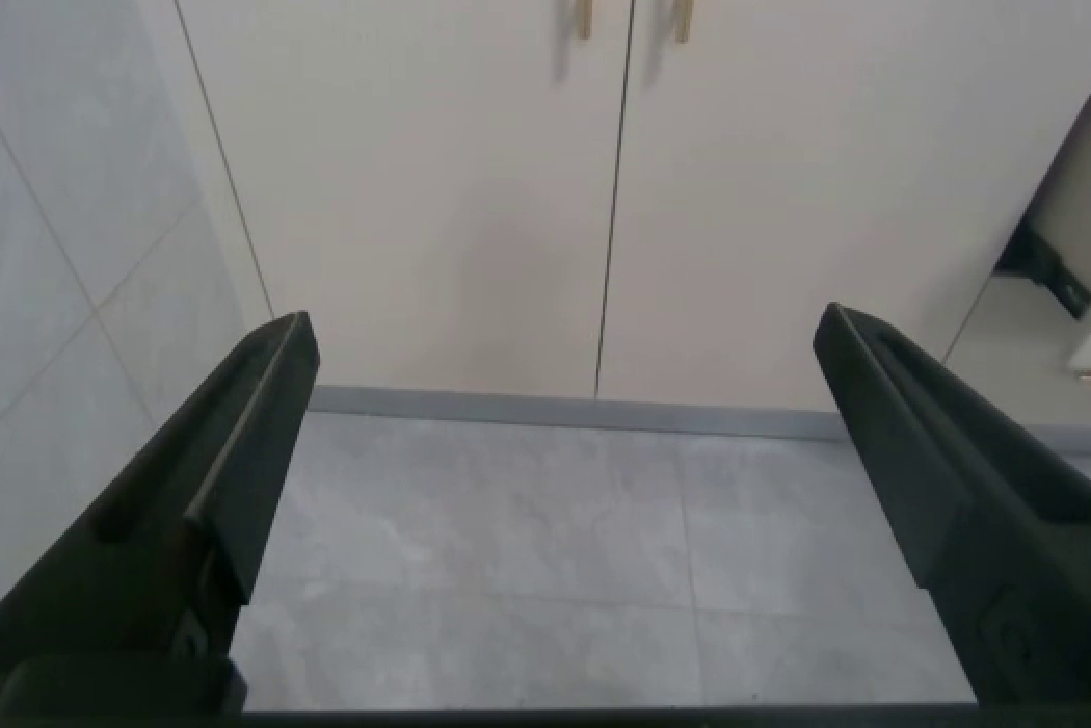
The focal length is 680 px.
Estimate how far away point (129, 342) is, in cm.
59.1
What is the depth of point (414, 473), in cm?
94.4
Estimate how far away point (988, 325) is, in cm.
76.6
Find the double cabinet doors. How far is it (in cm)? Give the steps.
Pixel: (481, 188)
Endpoints: (240, 194), (1031, 194)
Apparent size = 1031 - 240 = 791 px
True size ≈ 79.5 cm
Depth = focal length × true size / apparent size = 680 × 79.5 / 791 = 68.3 cm
